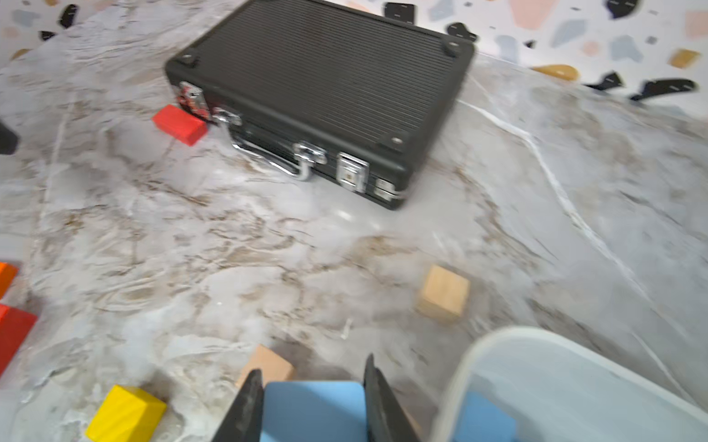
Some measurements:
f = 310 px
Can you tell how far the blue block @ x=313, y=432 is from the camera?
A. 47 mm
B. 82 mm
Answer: B
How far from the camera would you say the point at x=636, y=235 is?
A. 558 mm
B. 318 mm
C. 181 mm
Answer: B
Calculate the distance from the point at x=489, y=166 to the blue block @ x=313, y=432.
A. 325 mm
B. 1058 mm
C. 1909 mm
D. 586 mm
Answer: A
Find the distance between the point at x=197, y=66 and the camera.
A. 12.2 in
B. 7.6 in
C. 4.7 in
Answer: A
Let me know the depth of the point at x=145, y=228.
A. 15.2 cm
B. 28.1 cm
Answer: B
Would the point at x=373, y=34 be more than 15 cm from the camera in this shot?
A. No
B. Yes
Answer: B
